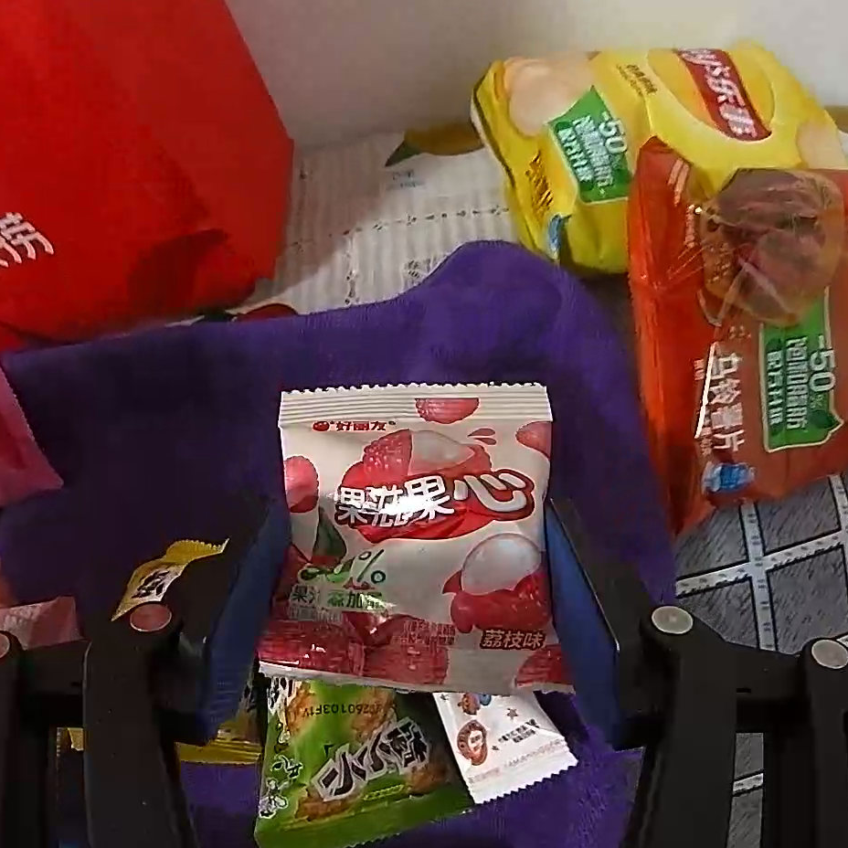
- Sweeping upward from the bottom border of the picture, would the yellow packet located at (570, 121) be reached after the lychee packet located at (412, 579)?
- Yes
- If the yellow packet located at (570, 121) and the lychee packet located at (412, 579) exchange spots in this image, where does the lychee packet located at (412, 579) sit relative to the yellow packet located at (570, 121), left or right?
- Right
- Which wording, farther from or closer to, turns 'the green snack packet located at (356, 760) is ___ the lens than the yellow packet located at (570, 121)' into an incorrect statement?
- Farther from
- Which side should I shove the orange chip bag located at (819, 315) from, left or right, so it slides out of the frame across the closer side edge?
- Left
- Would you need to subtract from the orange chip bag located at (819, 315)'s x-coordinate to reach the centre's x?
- Yes
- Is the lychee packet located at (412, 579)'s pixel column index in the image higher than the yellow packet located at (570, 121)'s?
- No
